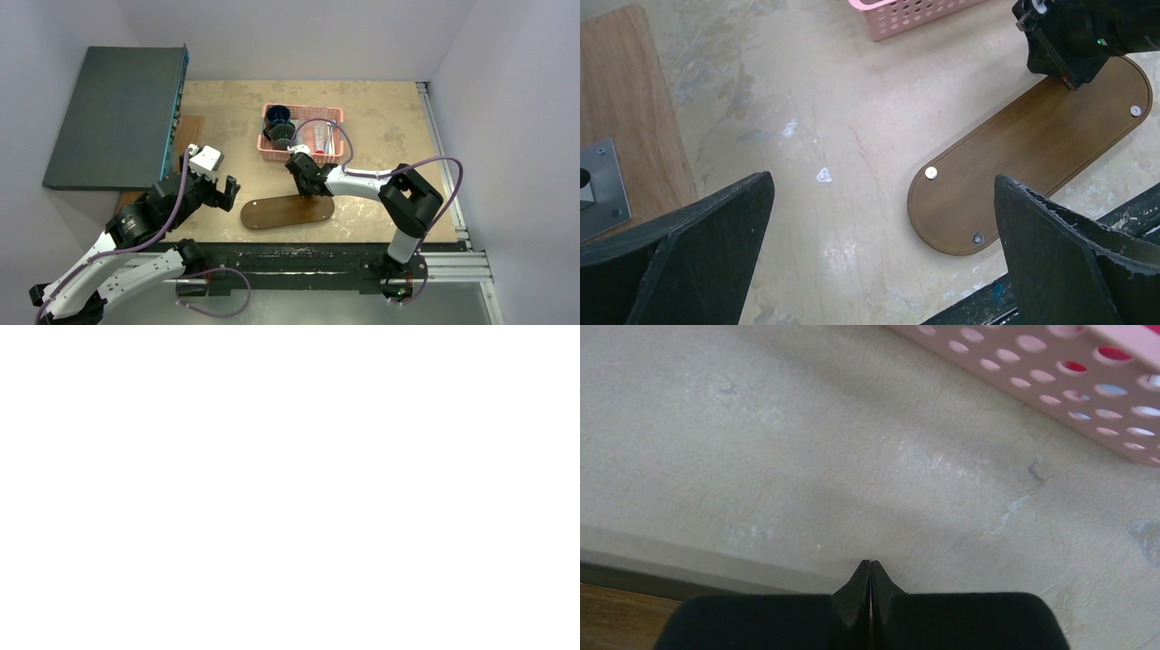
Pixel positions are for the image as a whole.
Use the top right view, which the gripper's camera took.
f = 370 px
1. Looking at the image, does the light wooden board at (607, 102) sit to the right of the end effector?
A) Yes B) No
B
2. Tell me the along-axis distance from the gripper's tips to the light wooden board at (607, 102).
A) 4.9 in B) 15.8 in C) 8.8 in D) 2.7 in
C
